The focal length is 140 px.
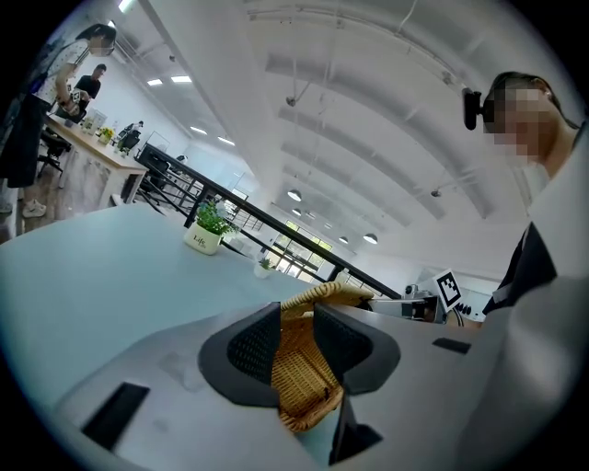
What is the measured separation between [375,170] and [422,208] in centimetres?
185.8

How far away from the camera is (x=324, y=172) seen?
4.612 metres

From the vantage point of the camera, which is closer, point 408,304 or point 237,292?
point 408,304

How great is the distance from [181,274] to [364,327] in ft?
1.224

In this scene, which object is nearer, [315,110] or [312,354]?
[312,354]

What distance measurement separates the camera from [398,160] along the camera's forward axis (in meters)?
2.615

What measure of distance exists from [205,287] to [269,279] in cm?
31.4

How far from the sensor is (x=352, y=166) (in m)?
3.737

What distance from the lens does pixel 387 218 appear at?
464.0 cm

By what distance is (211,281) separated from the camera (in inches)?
12.78

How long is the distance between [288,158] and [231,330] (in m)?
5.607

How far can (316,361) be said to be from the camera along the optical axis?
0.226 metres

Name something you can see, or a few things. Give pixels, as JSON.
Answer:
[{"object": "lid", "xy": [300, 382]}]

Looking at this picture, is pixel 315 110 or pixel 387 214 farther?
pixel 387 214

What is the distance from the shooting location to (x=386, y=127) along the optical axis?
81.81 inches

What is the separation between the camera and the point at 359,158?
130.31 inches

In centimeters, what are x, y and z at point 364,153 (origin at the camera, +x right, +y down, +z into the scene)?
(172.1, -206.4, 303.1)

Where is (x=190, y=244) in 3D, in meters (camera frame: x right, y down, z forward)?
(-0.358, 0.033, 0.400)
